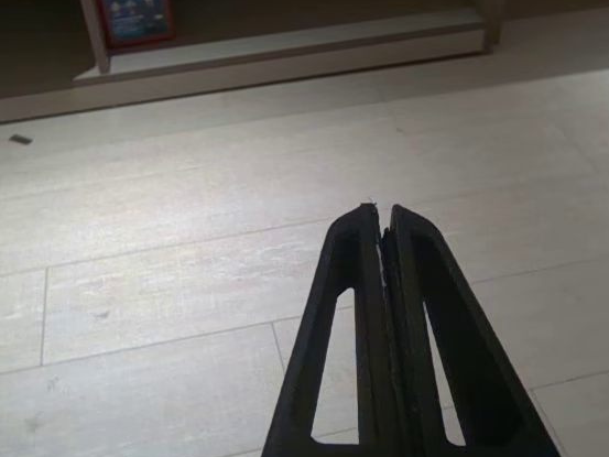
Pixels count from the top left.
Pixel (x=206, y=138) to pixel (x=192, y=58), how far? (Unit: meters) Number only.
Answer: 0.19
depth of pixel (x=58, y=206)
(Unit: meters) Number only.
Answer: 1.21
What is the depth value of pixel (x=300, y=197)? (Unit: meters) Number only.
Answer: 1.21
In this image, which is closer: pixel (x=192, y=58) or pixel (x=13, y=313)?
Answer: pixel (x=13, y=313)
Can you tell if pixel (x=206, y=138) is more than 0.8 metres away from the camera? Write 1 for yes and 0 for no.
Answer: 1
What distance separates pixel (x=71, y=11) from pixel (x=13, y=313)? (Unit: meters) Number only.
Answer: 0.83
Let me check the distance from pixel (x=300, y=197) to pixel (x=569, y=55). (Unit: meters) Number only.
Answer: 0.74
